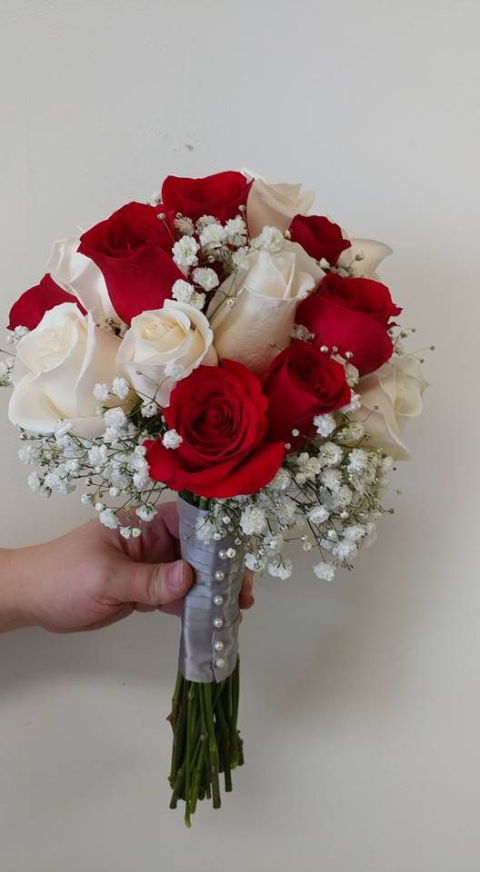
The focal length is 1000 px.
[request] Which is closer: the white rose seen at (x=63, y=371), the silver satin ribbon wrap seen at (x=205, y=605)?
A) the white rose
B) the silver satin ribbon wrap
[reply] A
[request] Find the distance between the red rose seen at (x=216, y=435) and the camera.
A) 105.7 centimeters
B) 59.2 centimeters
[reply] B
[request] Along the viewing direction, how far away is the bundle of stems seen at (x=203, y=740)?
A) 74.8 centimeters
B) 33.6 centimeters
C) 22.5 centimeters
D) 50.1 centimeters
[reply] A
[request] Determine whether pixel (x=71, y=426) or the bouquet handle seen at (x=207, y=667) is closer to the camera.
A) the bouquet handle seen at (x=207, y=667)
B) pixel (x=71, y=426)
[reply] B
